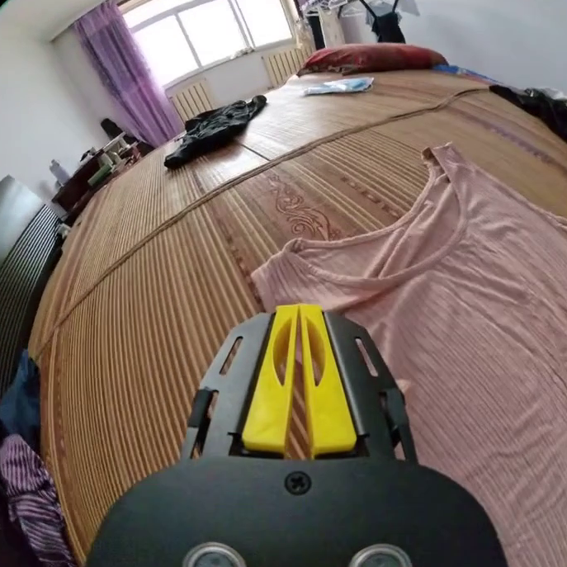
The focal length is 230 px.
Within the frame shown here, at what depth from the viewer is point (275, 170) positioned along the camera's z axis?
0.439m

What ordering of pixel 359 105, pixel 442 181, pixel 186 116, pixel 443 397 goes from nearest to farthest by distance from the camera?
pixel 443 397
pixel 442 181
pixel 359 105
pixel 186 116

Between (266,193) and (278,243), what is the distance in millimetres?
137

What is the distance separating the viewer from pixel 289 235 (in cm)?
31.7

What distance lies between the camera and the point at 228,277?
0.307m

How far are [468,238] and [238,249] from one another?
0.307m

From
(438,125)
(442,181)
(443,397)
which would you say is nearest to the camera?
(443,397)

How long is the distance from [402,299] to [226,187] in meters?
0.405

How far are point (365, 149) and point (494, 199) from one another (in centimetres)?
25.2

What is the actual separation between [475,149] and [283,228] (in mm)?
419

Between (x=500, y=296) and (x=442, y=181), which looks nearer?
(x=500, y=296)

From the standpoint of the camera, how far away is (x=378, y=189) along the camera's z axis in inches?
12.58

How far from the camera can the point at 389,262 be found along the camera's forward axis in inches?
8.93

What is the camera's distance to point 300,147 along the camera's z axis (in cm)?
47.0

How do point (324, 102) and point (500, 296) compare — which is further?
point (324, 102)

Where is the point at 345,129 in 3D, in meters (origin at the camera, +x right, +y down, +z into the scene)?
(0.137, -0.361, 0.468)

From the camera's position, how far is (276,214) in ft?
1.167

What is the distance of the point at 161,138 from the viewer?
3144mm

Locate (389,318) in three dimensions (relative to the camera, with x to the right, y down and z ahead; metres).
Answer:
(0.103, 0.033, 0.207)

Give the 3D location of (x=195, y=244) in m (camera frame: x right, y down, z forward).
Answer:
(-0.151, -0.068, 0.381)

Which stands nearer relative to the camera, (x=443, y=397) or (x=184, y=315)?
(x=443, y=397)

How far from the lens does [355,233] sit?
281 millimetres

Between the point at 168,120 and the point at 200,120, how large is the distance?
3.107 m
